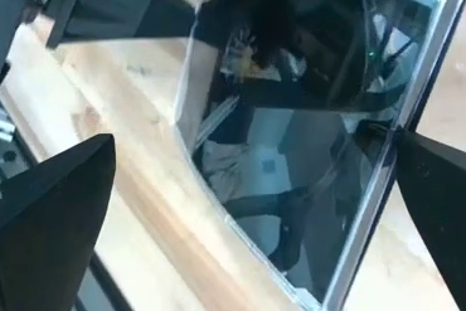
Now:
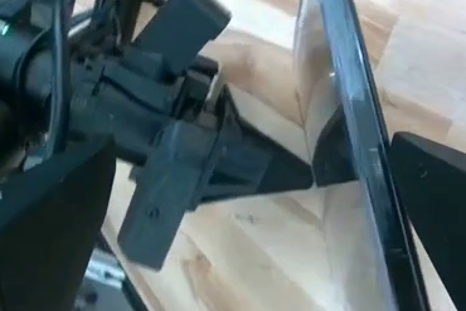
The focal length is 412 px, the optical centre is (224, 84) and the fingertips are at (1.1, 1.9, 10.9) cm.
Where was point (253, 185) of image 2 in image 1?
[131, 27]
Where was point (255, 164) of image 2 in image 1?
[133, 1]
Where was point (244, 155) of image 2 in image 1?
out of view
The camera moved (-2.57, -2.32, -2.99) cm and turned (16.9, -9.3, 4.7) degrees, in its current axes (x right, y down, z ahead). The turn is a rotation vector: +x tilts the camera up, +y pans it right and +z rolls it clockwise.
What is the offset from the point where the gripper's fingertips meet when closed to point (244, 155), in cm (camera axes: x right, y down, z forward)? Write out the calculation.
Same point in image 1: out of view, so can't triangulate
Estimated depth ≈ 22.2 cm
Right of the camera = (x - centre x) · depth / focal length = (244 - 224) · 22.2 / 412 = 1.1 cm
Down from the camera = (y - centre y) · depth / focal length = (155 - 84) · 22.2 / 412 = 3.8 cm
From the fingertips = (right, down, depth) - fingertips = (1.1, 3.8, 22.2) - (1.1, 1.9, 10.9) = (0.0, 1.9, 11.3) cm
Between the fingers? no
